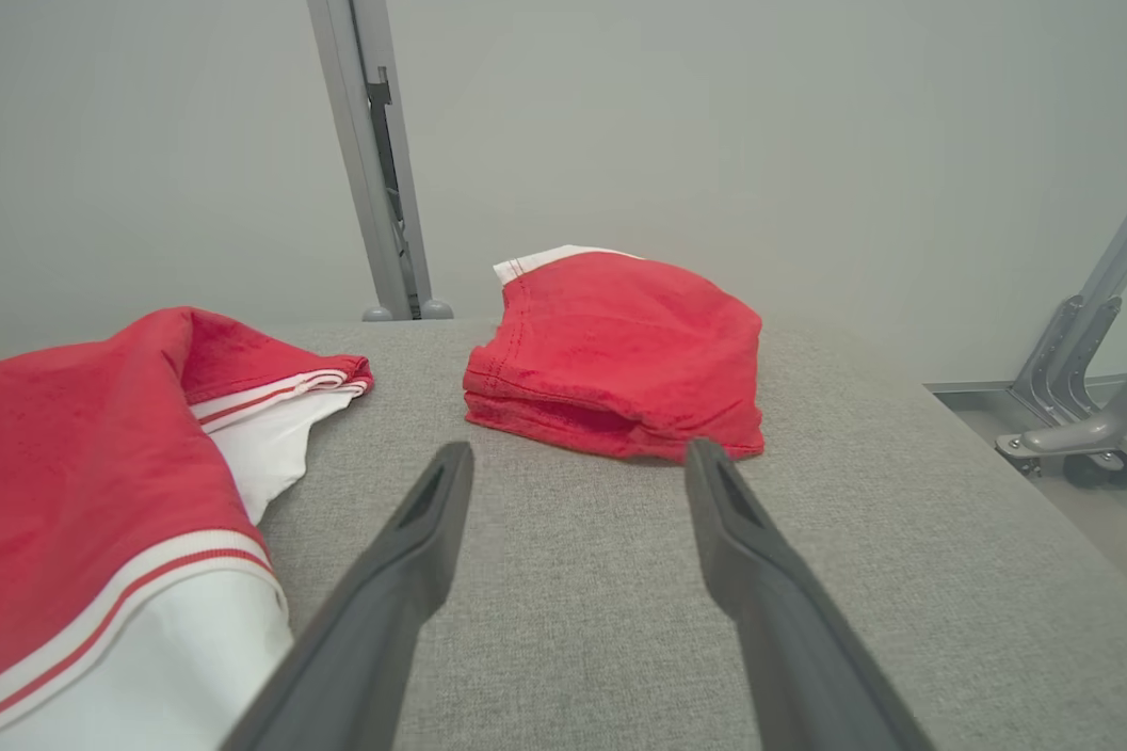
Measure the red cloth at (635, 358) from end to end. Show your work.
Physical span ≈ 14.7 cm
Endpoints: (497, 332), (754, 382)
Apparent span = √((754 - 497)² + (382 - 332)²) = 262 px
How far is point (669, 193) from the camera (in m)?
0.640
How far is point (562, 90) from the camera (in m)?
0.566
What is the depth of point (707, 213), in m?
0.658
